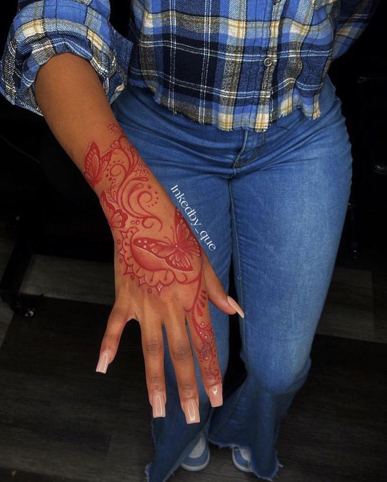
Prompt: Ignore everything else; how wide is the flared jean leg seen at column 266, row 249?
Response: 1 ft

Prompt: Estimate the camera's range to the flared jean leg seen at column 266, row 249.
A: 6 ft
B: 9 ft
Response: A

